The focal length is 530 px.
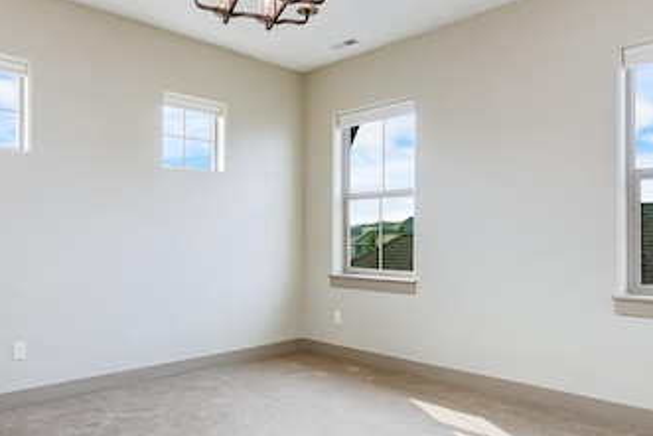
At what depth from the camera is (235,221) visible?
15.9 ft

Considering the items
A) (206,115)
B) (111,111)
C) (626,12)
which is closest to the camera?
(626,12)

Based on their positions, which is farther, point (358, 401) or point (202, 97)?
point (202, 97)

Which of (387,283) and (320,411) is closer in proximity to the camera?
(320,411)

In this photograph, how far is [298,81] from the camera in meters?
5.47

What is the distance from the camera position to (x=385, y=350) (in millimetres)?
4659

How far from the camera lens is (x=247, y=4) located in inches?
152

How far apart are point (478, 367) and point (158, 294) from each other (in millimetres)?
2573

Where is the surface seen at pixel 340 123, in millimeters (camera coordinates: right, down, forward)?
(130, -914, 5192)

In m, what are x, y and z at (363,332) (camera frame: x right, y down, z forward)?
(0.34, 1.05, 4.84)

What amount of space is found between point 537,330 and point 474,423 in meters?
0.84

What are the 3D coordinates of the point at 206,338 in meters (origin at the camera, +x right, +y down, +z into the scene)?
(-1.05, 1.05, 4.58)

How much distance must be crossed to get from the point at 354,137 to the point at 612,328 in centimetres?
281

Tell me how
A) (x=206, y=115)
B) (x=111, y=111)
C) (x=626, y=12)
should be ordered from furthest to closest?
(x=206, y=115) → (x=111, y=111) → (x=626, y=12)

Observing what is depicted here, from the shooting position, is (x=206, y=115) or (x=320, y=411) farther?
(x=206, y=115)

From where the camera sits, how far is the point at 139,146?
13.7ft

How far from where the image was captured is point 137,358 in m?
4.11

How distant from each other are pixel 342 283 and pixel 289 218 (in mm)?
871

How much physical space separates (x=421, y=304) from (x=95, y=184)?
8.97ft

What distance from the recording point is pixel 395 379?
170 inches

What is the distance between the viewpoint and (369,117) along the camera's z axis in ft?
16.3

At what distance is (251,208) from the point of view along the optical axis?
4.99m

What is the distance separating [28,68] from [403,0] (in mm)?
2658
